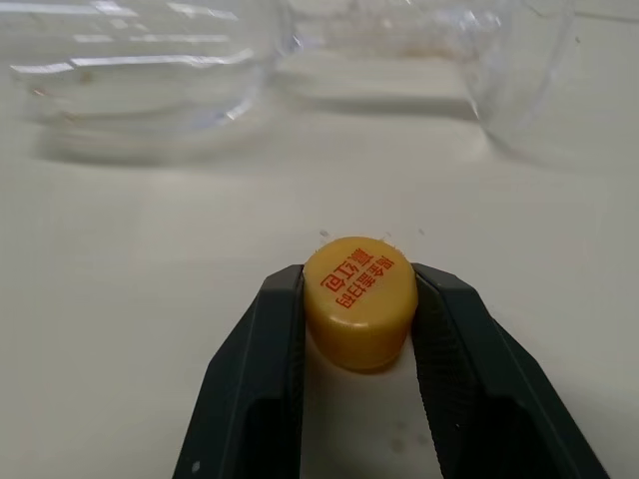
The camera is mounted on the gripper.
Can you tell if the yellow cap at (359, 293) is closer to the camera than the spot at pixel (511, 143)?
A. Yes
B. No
A
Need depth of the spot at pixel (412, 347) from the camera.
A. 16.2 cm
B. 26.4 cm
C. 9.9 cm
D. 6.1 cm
C
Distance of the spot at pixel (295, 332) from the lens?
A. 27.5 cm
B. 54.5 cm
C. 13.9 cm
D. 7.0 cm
D
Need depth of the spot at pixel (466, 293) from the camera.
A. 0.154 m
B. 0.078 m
B
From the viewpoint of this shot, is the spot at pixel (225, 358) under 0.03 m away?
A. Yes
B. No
B
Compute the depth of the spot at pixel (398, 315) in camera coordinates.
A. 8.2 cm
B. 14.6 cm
A
